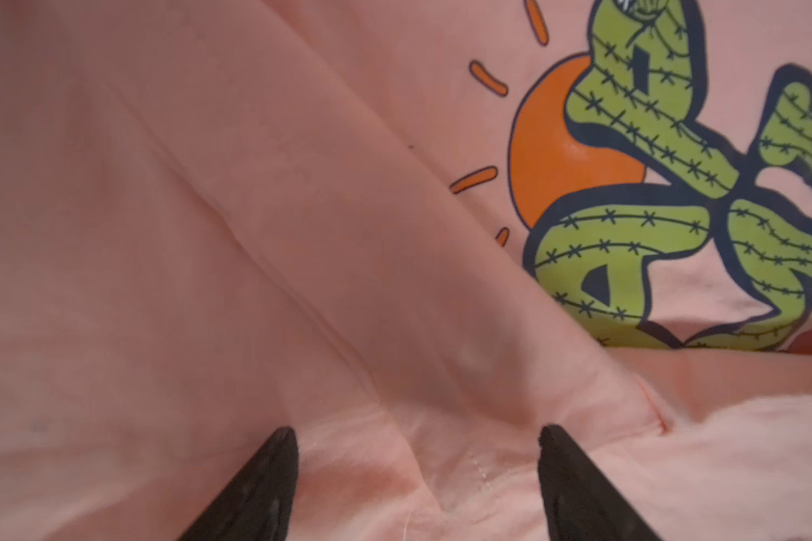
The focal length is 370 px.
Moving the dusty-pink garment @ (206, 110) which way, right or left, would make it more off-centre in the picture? left
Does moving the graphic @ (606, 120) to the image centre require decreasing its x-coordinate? yes
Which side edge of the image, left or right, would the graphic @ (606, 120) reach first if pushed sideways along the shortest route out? right
